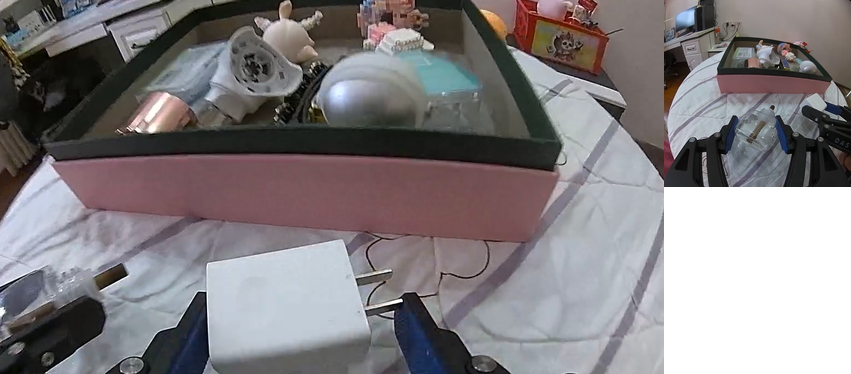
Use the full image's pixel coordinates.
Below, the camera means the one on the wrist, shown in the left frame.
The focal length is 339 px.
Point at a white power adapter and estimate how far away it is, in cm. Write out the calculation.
Position in the image: (289, 310)
Edges: (207, 329), (362, 301)
Size in the image = sqrt((362 - 207)^2 + (329 - 301)^2) = 158 px
True size ≈ 4.8 cm
Depth = focal length * true size / size in the image = 339 * 4.8 / 158 = 10.3 cm
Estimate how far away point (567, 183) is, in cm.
15.4
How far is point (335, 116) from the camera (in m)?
0.140
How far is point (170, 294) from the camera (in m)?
0.154
